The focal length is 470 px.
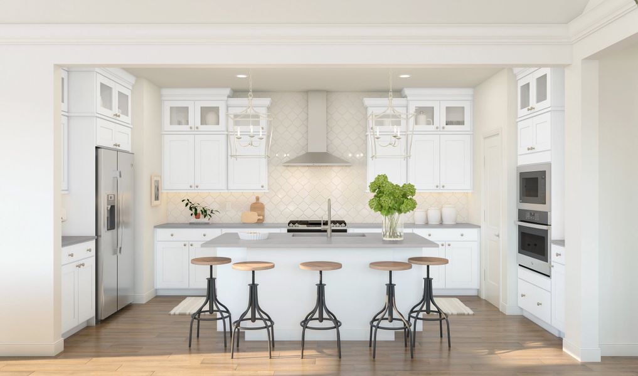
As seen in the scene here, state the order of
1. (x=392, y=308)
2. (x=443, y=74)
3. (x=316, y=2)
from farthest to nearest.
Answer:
(x=443, y=74), (x=392, y=308), (x=316, y=2)

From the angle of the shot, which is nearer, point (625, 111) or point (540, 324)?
point (625, 111)

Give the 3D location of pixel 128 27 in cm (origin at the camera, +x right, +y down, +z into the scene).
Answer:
(-156, -132, 387)

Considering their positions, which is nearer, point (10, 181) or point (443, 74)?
point (10, 181)

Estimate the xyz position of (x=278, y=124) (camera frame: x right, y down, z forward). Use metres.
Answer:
(-0.59, -0.93, 6.92)

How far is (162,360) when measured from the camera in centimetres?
391

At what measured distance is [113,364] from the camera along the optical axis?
381cm

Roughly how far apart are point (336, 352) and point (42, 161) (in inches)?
117

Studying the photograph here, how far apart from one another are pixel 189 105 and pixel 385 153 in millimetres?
2810

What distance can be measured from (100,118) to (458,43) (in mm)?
3702

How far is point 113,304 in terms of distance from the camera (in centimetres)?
517

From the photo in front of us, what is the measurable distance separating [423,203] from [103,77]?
178 inches

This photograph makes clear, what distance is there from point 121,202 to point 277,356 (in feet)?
8.64

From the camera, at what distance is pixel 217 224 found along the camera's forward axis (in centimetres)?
666

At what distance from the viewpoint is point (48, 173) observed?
157 inches

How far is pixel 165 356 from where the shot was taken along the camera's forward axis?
13.1 ft

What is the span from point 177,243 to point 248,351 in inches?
101

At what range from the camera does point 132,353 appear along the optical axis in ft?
13.3

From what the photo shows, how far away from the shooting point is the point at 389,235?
4.57 metres

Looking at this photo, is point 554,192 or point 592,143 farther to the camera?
point 554,192

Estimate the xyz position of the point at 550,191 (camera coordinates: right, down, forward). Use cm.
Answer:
(224, 3, 458)

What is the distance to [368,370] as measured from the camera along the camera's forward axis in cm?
366

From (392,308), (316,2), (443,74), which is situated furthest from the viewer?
(443,74)
